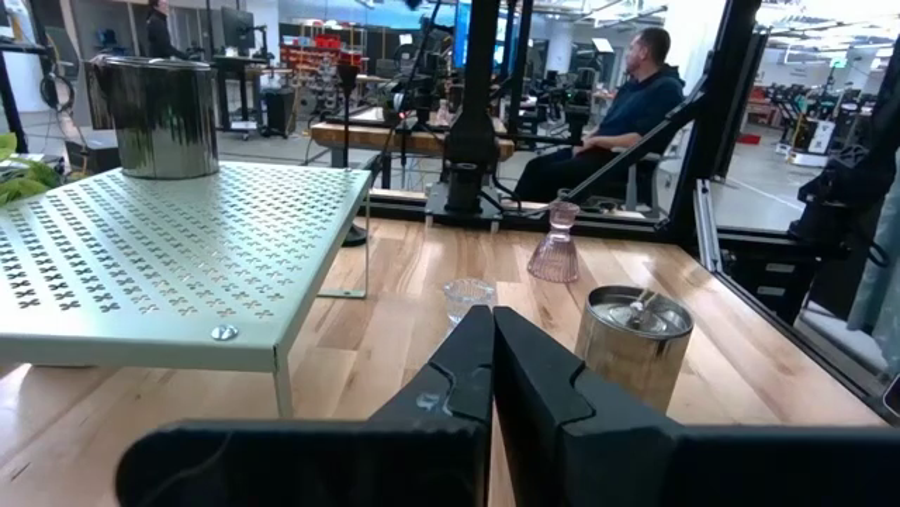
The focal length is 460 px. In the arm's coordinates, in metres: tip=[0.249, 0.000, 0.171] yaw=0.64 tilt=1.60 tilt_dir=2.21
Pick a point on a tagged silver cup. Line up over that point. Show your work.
Tagged silver cup: pixel (636, 338)
Where the gripper would land: below the image
Gap right in the image ≈ 0.119 m
Gap up in the image ≈ 0.175 m
Image right, in the arm's axes = (cos(yaw), sin(yaw)) = (cos(0.64), sin(0.64)) = (0.802, 0.597)
Image up, in the arm's axes = (-sin(yaw), cos(yaw)) = (-0.597, 0.802)
Move = gap right × image right + gap up × image up = 0.119 × (0.802, 0.597) + 0.175 × (-0.597, 0.802) = (-0.009, 0.211) m
Goal = tip + move = (0.249, 0.000) + (-0.009, 0.211) = (0.240, 0.211) m
Length of the move = √((-0.009)² + 0.211²) = 0.211 m
Lined up to begin with (within 0.02 m)? 0.211 ≥ 0.02, so no
